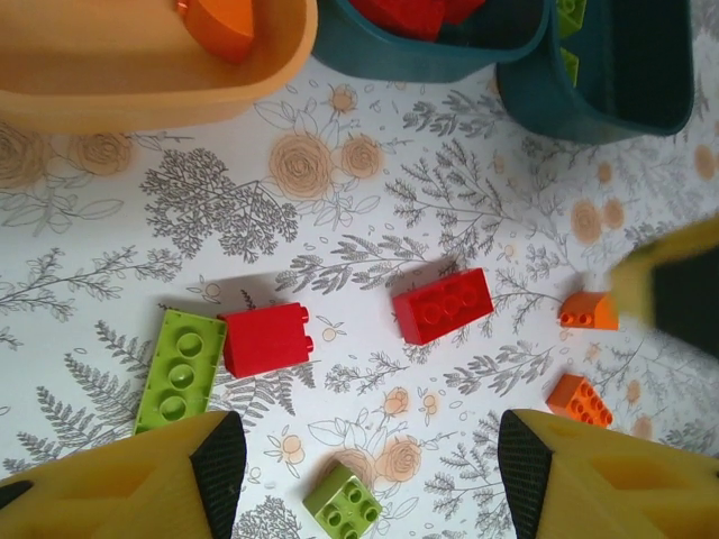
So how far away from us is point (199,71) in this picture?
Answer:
9 in
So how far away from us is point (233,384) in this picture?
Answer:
9 in
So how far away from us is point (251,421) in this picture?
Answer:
10 in
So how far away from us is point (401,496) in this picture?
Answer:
11 in
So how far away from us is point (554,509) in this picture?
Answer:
3 in
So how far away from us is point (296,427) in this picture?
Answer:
10 in
